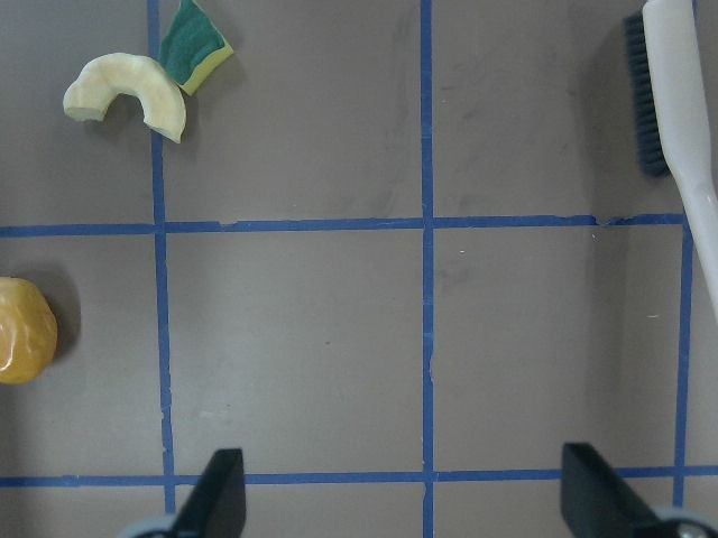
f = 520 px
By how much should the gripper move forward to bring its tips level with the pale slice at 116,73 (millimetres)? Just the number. 295
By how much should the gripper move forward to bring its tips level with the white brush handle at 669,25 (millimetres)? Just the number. 273
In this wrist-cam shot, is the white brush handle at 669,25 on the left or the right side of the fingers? right
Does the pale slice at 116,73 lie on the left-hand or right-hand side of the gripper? left
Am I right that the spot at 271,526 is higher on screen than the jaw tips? no
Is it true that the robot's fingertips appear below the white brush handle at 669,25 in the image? yes
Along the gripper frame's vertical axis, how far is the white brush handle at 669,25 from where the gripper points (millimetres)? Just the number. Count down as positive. -229
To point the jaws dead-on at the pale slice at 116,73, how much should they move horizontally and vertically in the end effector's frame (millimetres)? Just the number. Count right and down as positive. (-220, -197)
